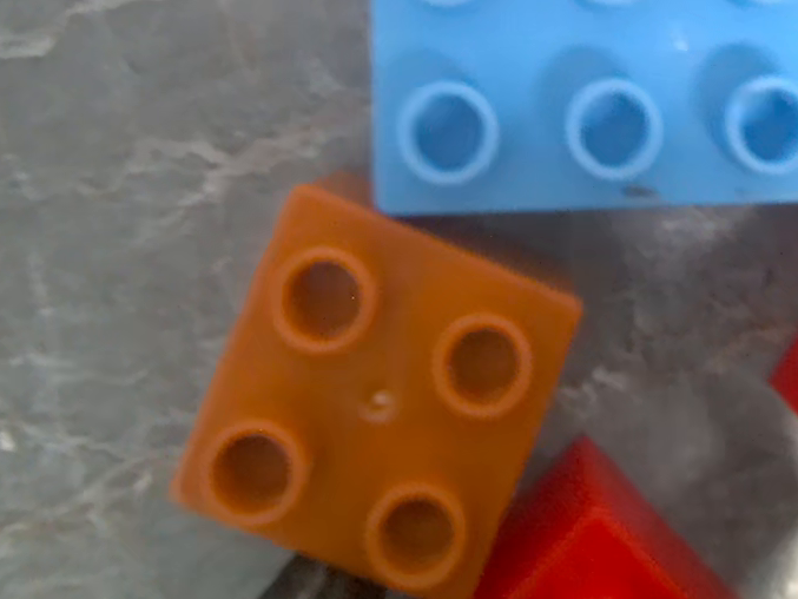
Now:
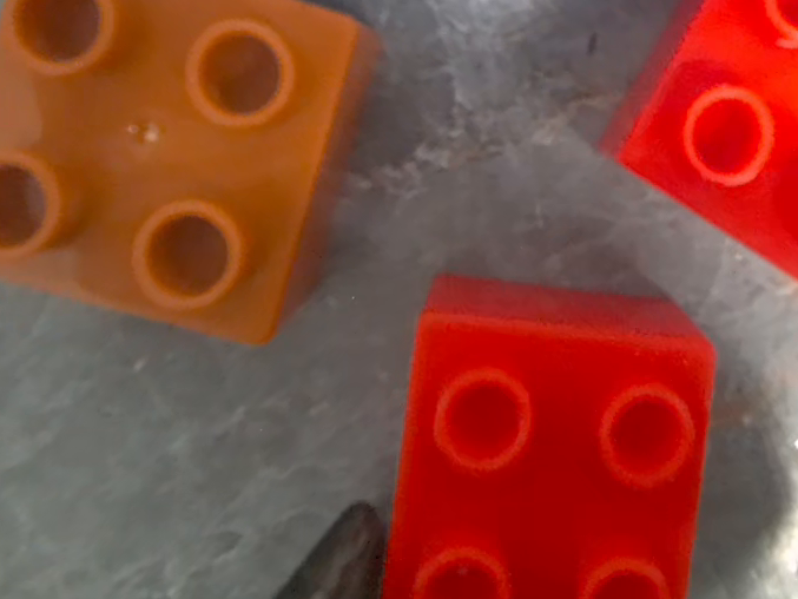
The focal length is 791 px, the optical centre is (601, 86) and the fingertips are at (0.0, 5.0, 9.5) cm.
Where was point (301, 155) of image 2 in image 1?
[523, 436]
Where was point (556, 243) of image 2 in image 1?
[722, 470]
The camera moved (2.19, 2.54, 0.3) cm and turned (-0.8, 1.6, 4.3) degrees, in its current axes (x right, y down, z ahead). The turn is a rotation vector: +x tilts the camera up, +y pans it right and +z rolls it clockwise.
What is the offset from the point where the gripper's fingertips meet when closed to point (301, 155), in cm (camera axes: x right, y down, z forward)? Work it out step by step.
In image 1: (523, 436)
Lens distortion: small
Without the rotation = (523, 436) rotated by (0.8, -1.6, -4.3) degrees = (527, 429)
Disparity in y = 429 - 155 = 274 px
Pixels from centre = 429 - 86 = 343 px
Depth = (focal length * move down - pixels from centre * move ahead) / disparity = (791 * 2.54 - 343 * 0.3) / 274 = (2009.14 - 102.9) / 274 = 1906.24 / 274 = 7.0 cm
Right of the camera = (x - centre x) * depth / focal length = (301 - 601) * 7.0 / 791 = -2.7 cm
Down from the camera = (y - centre y) * depth / focal length = (155 - 86) * 7.0 / 791 = 0.6 cm
From the fingertips = (right, down, depth) - fingertips = (-2.7, 0.6, 7.0) - (0.0, 5.0, 9.5) = (-2.7, -4.4, -2.5) cm
Between the fingers? no
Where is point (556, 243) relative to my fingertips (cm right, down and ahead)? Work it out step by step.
In image 1: (722, 470)
Lens distortion: small
Without the rotation = (722, 470) rotated by (0.8, -1.6, -4.3) degrees = (726, 446)
Disparity in y = 446 - 243 = 203 px
Pixels from centre = 446 - 86 = 360 px
Depth = (focal length * move down - pixels from centre * move ahead) / disparity = (791 * 2.54 - 360 * 0.3) / 203 = (2009.14 - 108) / 203 = 1901.14 / 203 = 9.4 cm
Right of the camera ~ -0.5 cm
Down from the camera ~ 1.7 cm
From the fingertips = (right, down, depth) - fingertips = (-0.5, 1.7, 9.4) - (0.0, 5.0, 9.5) = (-0.5, -3.3, -0.1) cm
Between the fingers? no
